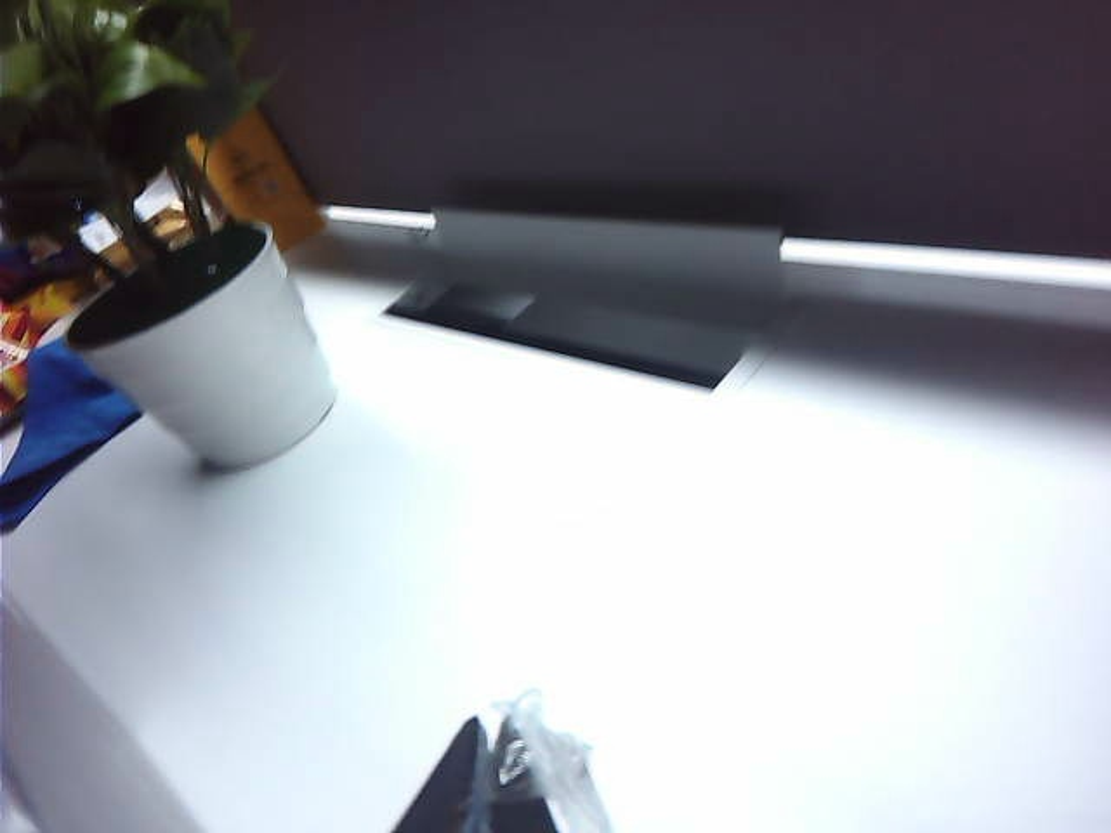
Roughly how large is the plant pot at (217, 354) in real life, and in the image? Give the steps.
Real span ≈ 15.5 cm
Edge pixels: (163, 273), (258, 462)
Span in pixels = sqrt((258 - 163)^2 + (462 - 273)^2) = 212 px
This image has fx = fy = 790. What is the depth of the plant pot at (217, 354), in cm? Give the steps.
Distance from the camera = focal length * real span / span in pixels = 790 * 15.5 / 212 = 57.8 cm
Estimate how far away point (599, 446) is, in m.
0.48
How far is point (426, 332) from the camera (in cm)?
67.7
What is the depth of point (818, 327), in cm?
50.6
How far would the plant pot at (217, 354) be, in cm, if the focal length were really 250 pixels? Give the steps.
Distance from the camera = focal length * real span / span in pixels = 250 * 15.5 / 212 = 18.3 cm
